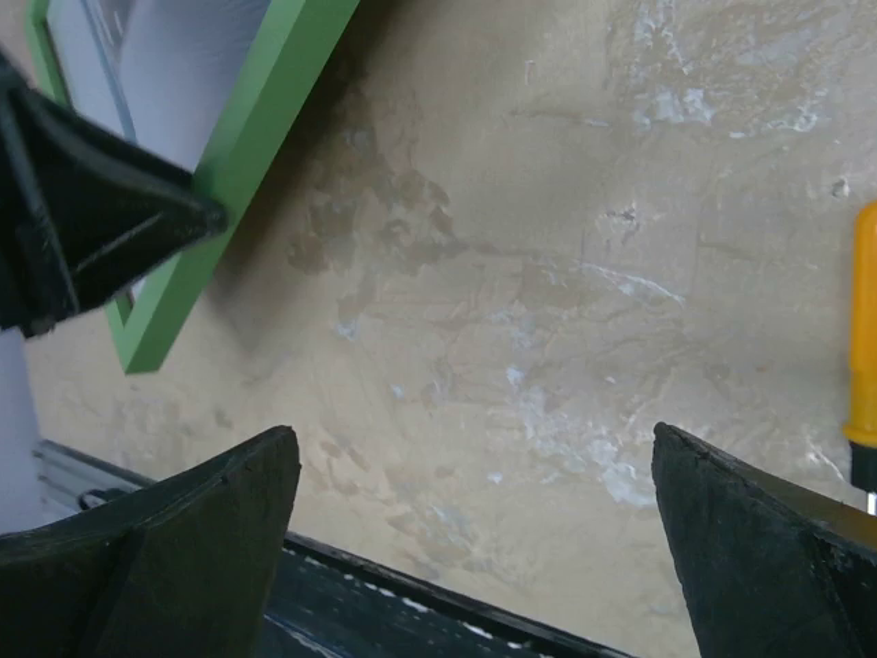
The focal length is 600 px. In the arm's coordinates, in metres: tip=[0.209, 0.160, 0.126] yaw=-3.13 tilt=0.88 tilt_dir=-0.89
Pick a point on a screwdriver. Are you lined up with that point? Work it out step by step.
Screwdriver: at (874, 431)
Going straight down, the gripper lands at: (642, 367)
Error right in the picture ~ 0.079 m
Error up in the picture ~ -0.007 m
Picture right, in the arm's axes = (cos(yaw), sin(yaw)) = (cos(-3.13), sin(-3.13)) = (-1.000, -0.012)
Picture up, in the arm's axes = (-sin(yaw), cos(yaw)) = (0.012, -1.000)
Move = error right * picture right + error up * picture up = 0.079 * (-1.000, -0.012) + (-0.007) * (0.012, -1.000) = (-0.079, 0.006) m
Target = tip + move = (0.209, 0.160) + (-0.079, 0.006) = (0.130, 0.166) m
Distance to move = sqrt((-0.079)**2 + 0.006**2) = 0.079 m
Lined up (within 0.02 m)? 0.079 >= 0.02, so no
